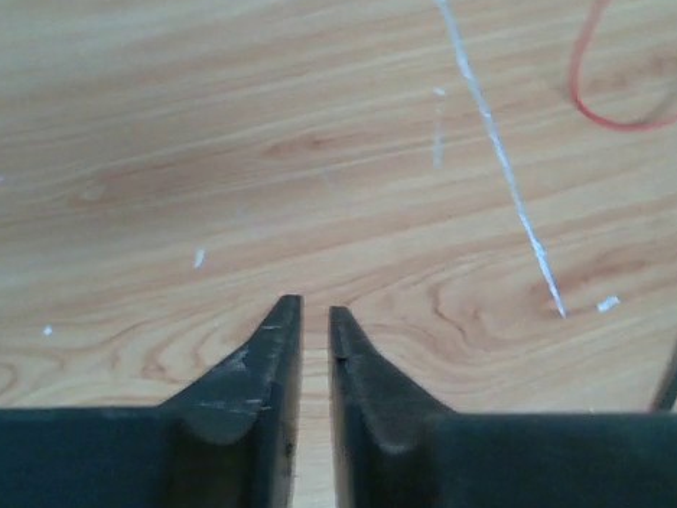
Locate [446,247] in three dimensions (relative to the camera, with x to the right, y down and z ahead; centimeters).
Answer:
(4.3, -0.3, 22.7)

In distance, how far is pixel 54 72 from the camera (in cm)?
20.9

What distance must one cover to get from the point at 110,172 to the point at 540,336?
0.183 m

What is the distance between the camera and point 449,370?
0.229 meters

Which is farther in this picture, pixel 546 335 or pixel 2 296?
pixel 546 335

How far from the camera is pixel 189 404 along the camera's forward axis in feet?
0.264

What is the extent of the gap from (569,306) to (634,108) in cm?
8.5

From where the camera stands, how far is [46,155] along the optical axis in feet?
0.688

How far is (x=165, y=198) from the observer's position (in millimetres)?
215

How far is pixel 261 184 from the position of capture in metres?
0.219

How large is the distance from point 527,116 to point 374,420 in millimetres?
187

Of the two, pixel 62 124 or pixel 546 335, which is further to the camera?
pixel 546 335

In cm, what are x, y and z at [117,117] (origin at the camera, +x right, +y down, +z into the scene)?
(-8.5, -5.3, 21.2)

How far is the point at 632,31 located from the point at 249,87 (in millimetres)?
158

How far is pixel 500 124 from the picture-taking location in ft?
0.747

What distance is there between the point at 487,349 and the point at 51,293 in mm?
173

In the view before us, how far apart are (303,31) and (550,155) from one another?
111 millimetres

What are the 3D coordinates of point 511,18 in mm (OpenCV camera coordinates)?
(70, -95, 227)

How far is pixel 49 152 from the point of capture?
0.210 metres

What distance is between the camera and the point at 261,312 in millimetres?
220
